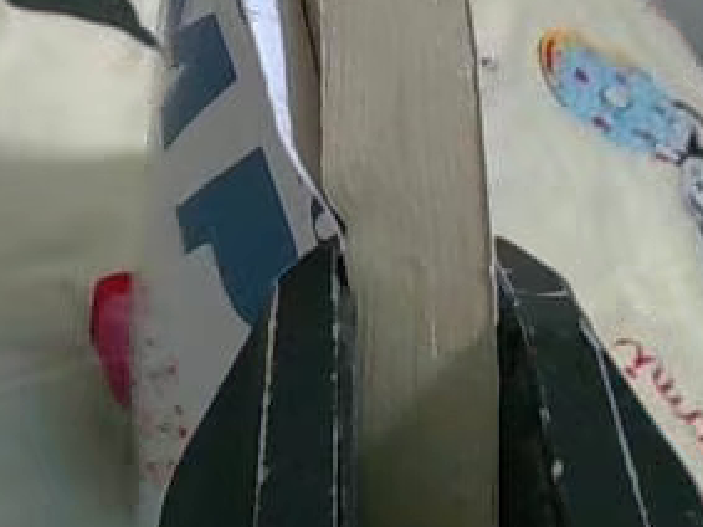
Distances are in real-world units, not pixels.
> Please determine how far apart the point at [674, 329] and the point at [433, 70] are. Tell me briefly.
approx 489 millimeters
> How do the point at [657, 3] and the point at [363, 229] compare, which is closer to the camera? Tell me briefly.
The nearer one is the point at [363, 229].
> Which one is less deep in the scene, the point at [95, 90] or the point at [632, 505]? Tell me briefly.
The point at [632, 505], it seems.
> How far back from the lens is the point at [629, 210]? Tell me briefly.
About 606 millimeters from the camera.
